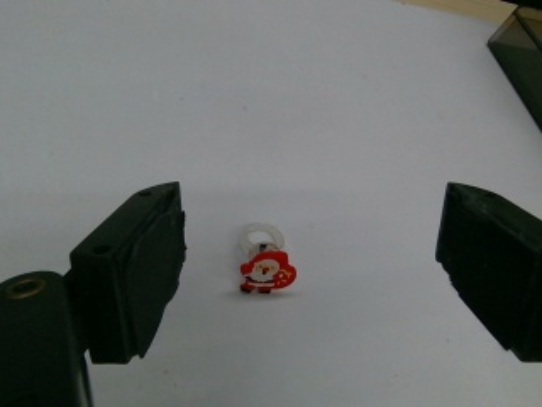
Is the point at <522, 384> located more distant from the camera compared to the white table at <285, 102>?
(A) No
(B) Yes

(A)

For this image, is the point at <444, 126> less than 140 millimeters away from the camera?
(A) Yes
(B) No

(B)

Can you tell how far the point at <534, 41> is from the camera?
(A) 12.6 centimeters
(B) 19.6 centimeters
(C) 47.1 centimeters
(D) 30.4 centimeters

(D)

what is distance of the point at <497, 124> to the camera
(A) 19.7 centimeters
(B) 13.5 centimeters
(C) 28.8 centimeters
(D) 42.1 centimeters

(C)

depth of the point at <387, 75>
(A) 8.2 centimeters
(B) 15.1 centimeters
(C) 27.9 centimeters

(C)

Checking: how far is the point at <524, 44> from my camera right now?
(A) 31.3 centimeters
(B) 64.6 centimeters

(A)

